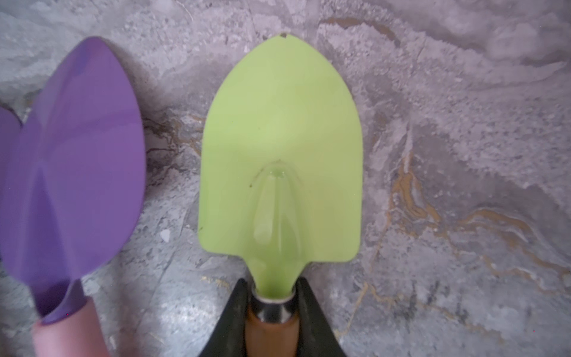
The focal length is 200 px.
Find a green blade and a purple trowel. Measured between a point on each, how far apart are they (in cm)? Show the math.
Green blade: at (294, 145), depth ≈ 9.0 cm
Purple trowel: at (74, 187), depth ≈ 7.7 cm
Gap across the image ≈ 8.8 cm
Depth gap = 9.0 - 7.7 = 1.3 cm
Straight-line distance = √(gap across the image² + depth gap²) = √(8.8² + 1.3²) = 8.9 cm
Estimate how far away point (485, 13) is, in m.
0.096
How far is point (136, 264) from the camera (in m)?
0.102
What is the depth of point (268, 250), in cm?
8.0
